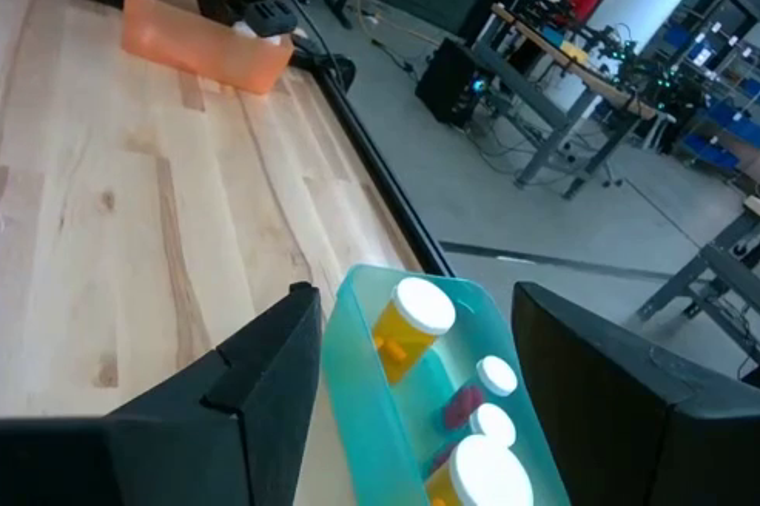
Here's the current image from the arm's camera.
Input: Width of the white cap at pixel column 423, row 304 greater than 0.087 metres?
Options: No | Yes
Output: No
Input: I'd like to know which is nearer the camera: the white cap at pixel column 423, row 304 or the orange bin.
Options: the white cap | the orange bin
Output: the white cap
